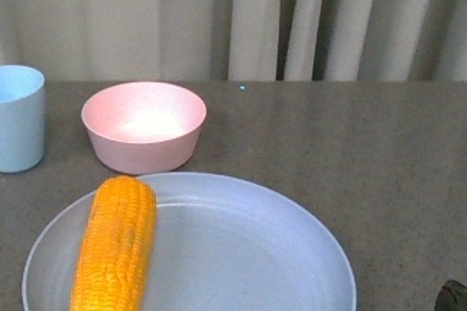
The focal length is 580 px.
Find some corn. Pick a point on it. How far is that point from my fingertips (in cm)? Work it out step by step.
Where the fingertips would meet: pixel (193, 299), depth ~ 10.0 cm
Corn: pixel (110, 278), depth ~ 36.9 cm
Ahead = object depth - fingertip depth = 36.9 - 10.0 = 26.9 cm
Right of the fingertips ~ -3.2 cm
Down from the fingertips ~ 4.7 cm
Straight-line distance = sqrt(ahead**2 + right**2 + down**2) = sqrt(26.9**2 + (-3.2)**2 + 4.7**2) = 27.5 cm
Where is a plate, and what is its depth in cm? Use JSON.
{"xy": [249, 308], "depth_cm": 39.9}
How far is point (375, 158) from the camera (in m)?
0.570
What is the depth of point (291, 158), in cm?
57.1
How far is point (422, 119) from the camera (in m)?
0.636
